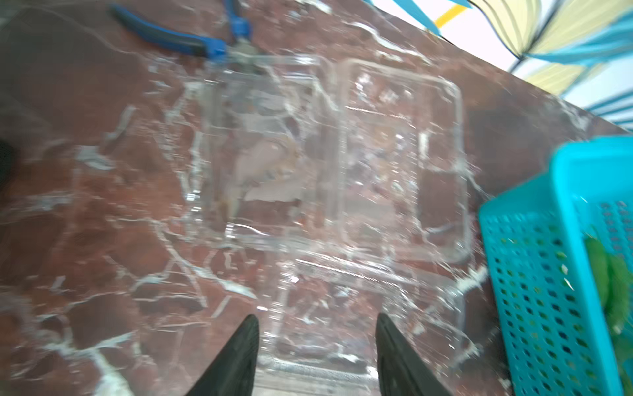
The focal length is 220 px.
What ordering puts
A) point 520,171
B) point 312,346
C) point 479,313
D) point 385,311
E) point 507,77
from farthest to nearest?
point 507,77 → point 520,171 → point 479,313 → point 385,311 → point 312,346

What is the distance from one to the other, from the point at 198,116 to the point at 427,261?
29.1 centimetres

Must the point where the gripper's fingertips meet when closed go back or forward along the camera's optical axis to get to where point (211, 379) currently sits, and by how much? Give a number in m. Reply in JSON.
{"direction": "back", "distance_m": 0.033}

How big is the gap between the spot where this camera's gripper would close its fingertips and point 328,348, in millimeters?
151

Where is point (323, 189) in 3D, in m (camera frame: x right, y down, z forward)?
(0.009, -0.007, 0.243)

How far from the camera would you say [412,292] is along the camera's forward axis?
0.246 metres

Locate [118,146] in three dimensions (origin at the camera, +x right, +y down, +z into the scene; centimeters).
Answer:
(-18.3, -4.4, 20.6)

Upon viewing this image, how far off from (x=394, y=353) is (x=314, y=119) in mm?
227

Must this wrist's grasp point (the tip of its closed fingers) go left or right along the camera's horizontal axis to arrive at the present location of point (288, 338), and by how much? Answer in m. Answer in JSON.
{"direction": "left", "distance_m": 0.026}

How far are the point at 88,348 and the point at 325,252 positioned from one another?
20.8cm

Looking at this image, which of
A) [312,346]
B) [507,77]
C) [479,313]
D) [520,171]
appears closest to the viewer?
[312,346]

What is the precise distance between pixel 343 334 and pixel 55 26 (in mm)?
395

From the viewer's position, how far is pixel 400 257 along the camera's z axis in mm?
250

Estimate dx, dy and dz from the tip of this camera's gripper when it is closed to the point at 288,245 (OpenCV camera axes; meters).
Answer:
(-0.027, -0.005, 0.130)

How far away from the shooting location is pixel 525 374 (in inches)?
9.27

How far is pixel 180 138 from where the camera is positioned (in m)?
0.220

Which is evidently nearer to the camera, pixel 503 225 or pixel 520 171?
pixel 503 225

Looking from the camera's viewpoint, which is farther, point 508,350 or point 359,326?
point 508,350

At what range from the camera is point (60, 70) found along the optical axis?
0.206m

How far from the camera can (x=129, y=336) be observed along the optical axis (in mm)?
184

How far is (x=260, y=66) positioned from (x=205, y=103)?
0.073 metres

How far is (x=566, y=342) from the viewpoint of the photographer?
0.638 feet

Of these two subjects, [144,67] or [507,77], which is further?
[507,77]

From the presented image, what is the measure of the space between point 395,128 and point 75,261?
0.341m

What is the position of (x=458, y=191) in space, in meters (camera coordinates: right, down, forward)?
(0.183, -0.007, 0.283)

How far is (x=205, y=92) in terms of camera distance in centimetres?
23.3

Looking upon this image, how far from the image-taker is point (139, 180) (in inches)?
8.07
